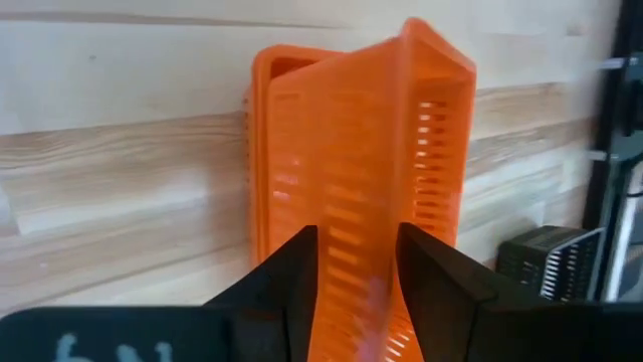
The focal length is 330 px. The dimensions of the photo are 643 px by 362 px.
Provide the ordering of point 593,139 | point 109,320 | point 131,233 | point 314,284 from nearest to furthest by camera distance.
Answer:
point 109,320 < point 314,284 < point 131,233 < point 593,139

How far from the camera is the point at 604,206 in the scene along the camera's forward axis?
1.449ft

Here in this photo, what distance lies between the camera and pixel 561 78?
0.34 metres

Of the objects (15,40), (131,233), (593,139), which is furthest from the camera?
(593,139)

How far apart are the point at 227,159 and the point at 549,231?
0.38m

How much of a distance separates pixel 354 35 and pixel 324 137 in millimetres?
117

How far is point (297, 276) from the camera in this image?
0.07 m

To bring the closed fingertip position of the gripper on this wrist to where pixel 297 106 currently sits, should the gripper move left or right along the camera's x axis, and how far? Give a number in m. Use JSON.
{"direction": "left", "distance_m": 0.021}

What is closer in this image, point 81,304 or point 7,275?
point 7,275

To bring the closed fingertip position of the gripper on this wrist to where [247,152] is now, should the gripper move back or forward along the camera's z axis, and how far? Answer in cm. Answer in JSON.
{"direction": "forward", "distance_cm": 7.4}

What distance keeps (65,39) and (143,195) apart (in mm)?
73

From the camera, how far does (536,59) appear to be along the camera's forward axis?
0.31 m

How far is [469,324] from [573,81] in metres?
0.41

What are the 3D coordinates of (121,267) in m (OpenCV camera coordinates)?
(-0.103, 0.042, 0.163)

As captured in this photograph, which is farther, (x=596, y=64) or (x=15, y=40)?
(x=596, y=64)

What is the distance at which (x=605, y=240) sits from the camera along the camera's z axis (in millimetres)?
471

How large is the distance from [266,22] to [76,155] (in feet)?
0.37

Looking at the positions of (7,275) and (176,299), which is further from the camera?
(176,299)

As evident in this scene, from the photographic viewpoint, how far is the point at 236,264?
0.20m

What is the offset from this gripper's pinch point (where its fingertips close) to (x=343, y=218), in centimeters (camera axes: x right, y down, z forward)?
(-0.4, -0.7, 0.2)

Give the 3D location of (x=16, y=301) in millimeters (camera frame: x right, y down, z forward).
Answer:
(-138, 52, 144)

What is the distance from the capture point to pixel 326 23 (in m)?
0.19

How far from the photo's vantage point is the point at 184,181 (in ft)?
0.56

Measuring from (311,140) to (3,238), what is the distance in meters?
0.14

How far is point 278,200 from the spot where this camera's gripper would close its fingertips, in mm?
41

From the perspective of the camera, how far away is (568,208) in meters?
0.42

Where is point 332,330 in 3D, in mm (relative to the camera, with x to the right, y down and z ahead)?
(3, 54, 120)
